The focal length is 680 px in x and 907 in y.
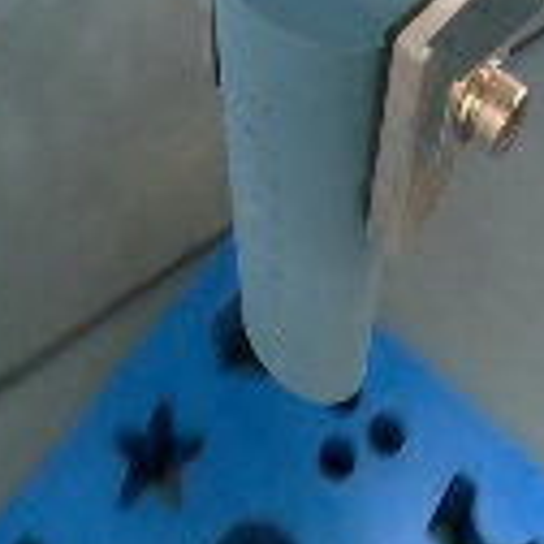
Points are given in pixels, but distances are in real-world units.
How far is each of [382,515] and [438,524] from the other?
4.4 cm

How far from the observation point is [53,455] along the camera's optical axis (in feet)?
1.08

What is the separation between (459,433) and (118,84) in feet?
0.81

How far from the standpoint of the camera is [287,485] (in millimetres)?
322

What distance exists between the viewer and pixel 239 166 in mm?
142

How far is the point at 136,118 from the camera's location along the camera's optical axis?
16.35 inches

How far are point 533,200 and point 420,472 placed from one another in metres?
0.21

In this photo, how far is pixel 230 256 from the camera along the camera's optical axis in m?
0.38

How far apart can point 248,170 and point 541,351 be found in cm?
32.5

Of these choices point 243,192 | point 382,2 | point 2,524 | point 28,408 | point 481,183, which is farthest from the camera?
point 481,183

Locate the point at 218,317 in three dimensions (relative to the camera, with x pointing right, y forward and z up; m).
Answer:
(-0.029, 0.369, -0.018)

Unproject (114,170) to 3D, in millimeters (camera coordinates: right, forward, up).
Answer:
(-96, 413, 47)

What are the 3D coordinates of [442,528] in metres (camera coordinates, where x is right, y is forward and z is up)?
(0.088, 0.349, -0.099)

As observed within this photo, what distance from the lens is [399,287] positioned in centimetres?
43.3

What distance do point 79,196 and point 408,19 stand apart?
1.078ft

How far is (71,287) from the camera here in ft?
1.35

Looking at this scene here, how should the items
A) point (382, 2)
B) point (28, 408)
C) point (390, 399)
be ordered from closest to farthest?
point (382, 2) < point (390, 399) < point (28, 408)

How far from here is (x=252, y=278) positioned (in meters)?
0.16

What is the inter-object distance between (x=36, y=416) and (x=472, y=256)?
283mm

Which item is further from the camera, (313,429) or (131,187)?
(131,187)

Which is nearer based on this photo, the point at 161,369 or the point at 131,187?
the point at 161,369

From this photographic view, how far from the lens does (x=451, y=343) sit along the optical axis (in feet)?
1.36

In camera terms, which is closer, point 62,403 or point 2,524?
point 2,524
